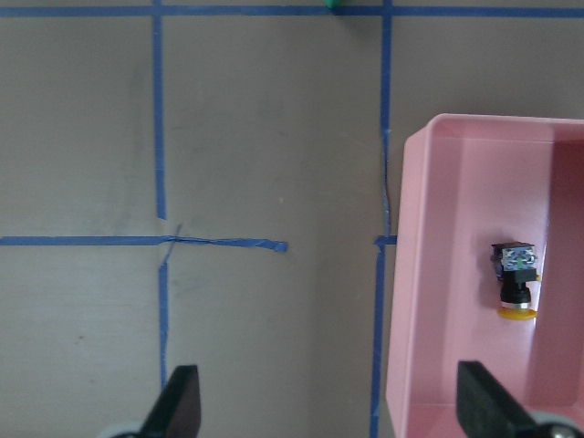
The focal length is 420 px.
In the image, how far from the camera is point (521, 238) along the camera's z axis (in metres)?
0.455

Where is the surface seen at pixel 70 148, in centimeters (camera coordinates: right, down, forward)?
(-23.3, -7.6, 44.4)

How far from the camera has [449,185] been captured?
447 millimetres

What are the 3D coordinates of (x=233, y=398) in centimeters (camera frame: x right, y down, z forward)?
(-6.8, 20.1, 47.8)

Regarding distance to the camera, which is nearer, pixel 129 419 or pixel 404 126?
pixel 404 126

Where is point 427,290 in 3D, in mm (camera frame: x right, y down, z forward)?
(146, 76, 460)

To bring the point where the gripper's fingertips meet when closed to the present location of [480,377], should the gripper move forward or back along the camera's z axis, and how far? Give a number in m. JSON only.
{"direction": "back", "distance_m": 0.029}

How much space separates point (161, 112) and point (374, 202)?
0.242 metres

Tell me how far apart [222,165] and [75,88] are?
17.0cm

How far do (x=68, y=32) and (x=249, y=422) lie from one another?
1.513 ft

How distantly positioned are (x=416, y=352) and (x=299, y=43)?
35.4 cm

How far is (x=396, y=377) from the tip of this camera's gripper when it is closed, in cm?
29.7

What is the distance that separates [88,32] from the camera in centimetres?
42.9

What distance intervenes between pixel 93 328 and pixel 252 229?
8.20 inches

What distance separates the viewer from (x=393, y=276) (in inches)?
18.12

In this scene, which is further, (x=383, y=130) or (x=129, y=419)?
(x=129, y=419)

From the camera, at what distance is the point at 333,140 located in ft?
1.455

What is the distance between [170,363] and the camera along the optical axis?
1.551 feet

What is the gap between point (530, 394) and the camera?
1.558ft

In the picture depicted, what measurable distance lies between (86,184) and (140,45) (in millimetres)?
156

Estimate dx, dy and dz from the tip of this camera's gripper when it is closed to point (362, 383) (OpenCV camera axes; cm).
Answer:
(6.6, 12.5, 31.5)

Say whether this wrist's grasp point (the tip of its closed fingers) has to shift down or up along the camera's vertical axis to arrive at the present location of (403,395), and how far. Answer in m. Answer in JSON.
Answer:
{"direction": "down", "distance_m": 0.100}

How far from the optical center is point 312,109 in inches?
17.31

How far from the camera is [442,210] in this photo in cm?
45.0

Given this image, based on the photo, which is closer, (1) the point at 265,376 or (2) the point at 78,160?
(2) the point at 78,160
